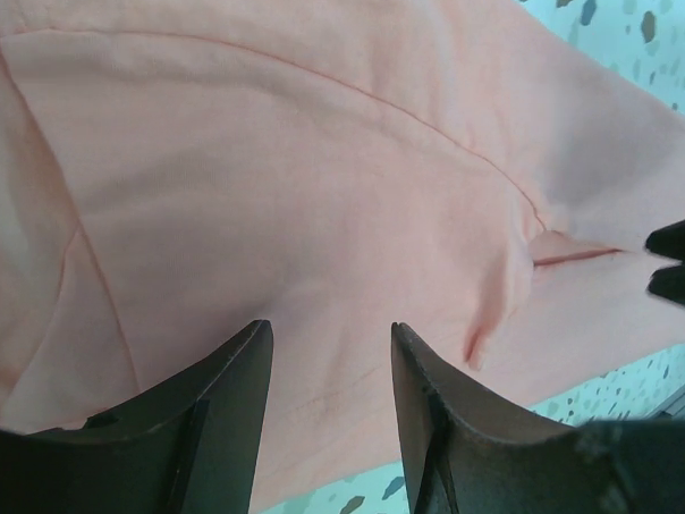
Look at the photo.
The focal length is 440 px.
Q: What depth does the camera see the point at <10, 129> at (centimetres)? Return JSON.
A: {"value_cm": 11.6}
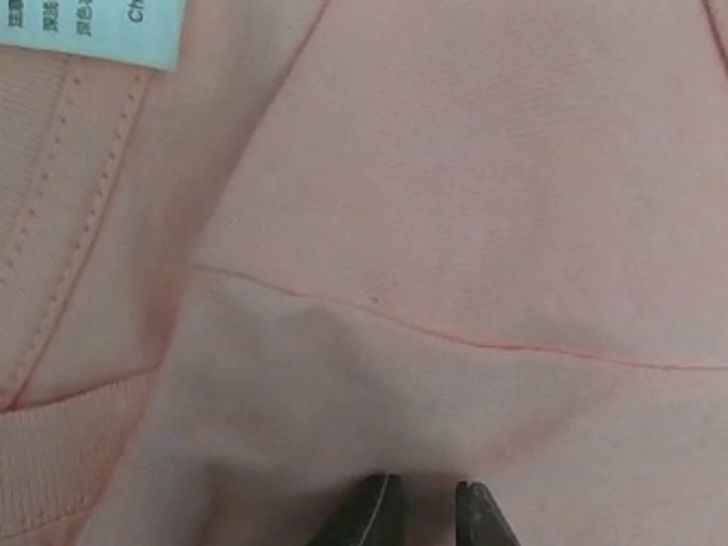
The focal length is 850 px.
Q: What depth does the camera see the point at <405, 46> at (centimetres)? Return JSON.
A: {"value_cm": 13.8}
